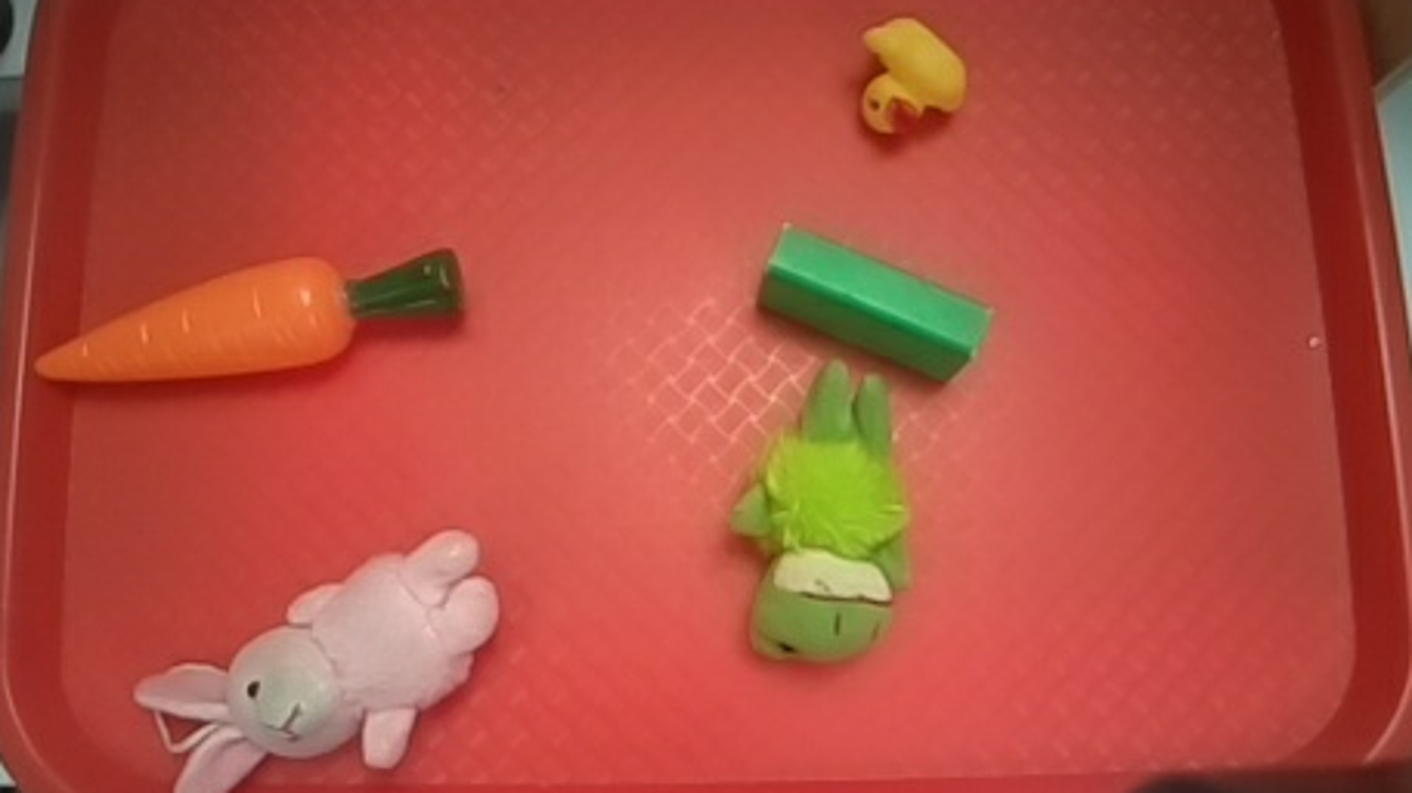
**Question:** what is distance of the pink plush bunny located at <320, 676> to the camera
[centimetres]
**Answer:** 25.6

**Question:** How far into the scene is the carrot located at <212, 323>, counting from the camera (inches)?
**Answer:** 10.8

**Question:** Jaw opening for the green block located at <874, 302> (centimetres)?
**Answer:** 2.4

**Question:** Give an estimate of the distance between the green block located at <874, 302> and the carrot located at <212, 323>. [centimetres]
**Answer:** 18.0

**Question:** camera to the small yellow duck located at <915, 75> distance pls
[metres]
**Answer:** 0.288

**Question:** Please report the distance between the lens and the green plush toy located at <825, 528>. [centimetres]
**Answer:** 26.0

